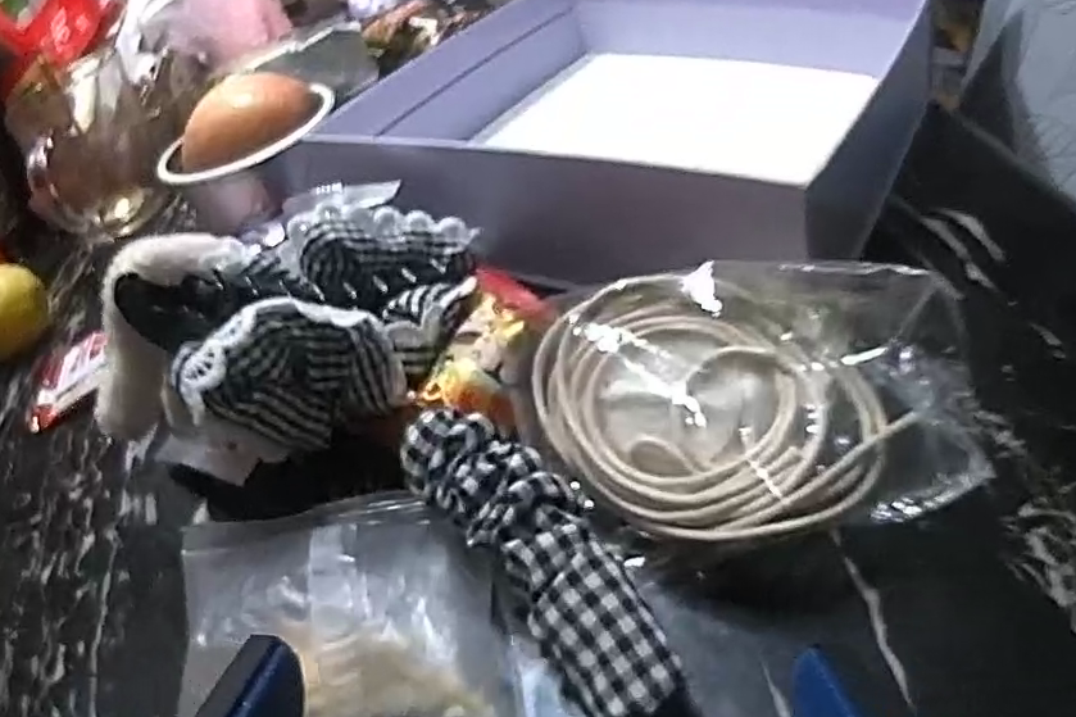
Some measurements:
If one arm comes in from the left edge of the photo and another from the right, which arm is nearer to the lilac box at [789, 85], left or right?
Right
Would the lilac box at [789, 85] have to move rightward in the picture to reach its centre?
No
